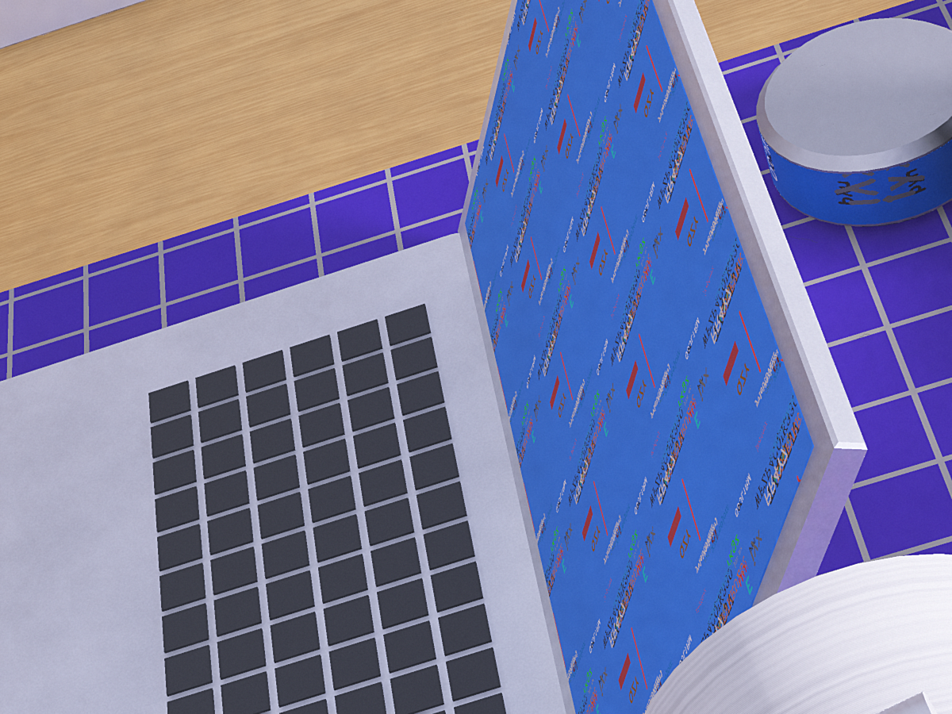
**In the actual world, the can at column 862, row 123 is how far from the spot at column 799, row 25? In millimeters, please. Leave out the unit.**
1436

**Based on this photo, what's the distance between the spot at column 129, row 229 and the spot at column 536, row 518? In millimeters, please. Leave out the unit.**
1615

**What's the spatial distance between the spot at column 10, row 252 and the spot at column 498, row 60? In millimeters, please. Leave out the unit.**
1584

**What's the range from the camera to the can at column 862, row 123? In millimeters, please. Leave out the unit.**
839

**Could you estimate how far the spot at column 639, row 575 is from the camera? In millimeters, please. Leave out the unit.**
654

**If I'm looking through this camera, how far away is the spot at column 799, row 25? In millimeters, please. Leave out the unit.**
2245

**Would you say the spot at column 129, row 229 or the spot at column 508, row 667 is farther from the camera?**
spot at column 129, row 229

